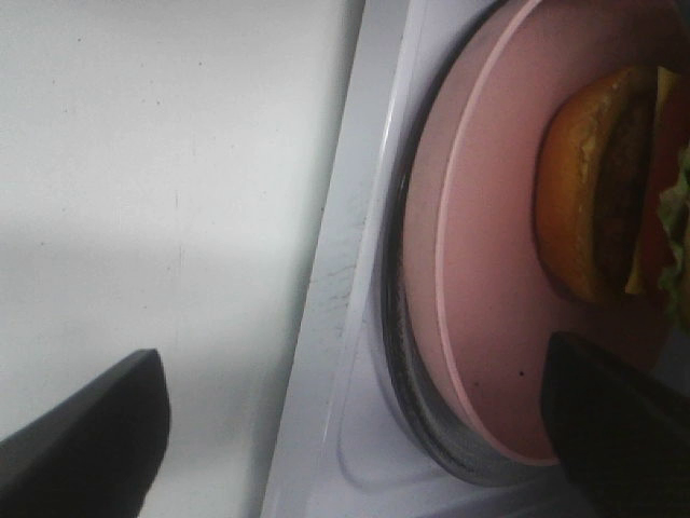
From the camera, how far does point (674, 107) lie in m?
0.213

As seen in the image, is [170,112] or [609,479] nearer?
[609,479]

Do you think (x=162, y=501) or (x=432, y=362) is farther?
(x=162, y=501)

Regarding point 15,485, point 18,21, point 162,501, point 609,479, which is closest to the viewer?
point 15,485

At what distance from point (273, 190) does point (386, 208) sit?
0.051 m

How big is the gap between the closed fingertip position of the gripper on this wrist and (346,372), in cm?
7.6

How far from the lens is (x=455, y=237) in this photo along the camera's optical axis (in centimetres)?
22.8

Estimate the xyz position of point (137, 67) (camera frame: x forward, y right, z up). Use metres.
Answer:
(0.178, -0.068, 0.056)

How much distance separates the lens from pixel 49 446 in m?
0.076

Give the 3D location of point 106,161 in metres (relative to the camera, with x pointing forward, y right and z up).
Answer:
(0.177, -0.078, 0.025)

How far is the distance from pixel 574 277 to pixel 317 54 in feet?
0.491

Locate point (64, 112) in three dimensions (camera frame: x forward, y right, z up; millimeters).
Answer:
(167, -86, 39)

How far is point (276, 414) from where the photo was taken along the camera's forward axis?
0.240 metres

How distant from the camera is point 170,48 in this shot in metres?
0.183

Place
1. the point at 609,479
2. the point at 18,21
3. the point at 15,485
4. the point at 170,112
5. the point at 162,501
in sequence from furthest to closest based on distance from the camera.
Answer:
the point at 162,501, the point at 170,112, the point at 18,21, the point at 609,479, the point at 15,485

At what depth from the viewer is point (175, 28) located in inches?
7.20

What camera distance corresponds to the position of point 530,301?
10.41 inches

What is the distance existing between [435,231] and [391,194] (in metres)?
0.037

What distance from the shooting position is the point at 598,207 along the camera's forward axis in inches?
9.07

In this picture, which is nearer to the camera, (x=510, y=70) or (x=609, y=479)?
(x=609, y=479)

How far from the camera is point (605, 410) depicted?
3.79 inches

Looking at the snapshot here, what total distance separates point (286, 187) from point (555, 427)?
142 mm

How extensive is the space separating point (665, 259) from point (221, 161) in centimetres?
17.2

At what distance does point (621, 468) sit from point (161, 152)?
161 millimetres

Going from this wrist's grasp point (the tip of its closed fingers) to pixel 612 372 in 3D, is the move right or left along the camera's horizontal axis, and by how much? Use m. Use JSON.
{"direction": "right", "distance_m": 0.051}

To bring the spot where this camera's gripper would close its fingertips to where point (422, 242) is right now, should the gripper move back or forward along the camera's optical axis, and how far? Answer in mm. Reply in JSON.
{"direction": "forward", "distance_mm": 49}

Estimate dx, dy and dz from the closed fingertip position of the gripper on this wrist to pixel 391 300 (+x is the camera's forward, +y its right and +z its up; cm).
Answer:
(8.1, 1.7, 0.8)
